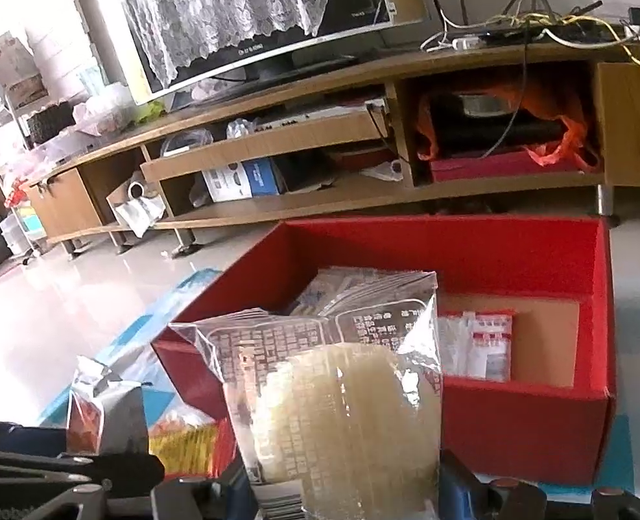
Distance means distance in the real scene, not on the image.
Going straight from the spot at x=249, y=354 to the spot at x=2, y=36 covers 89 in.
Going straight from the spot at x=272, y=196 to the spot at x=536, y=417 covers 43 in.
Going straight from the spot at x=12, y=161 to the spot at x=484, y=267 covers 86 in.
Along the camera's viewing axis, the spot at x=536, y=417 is 8 in out.
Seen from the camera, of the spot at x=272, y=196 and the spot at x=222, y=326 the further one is the spot at x=272, y=196.
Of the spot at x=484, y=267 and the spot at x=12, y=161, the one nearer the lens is the spot at x=484, y=267.
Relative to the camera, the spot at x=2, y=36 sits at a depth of 63 in.
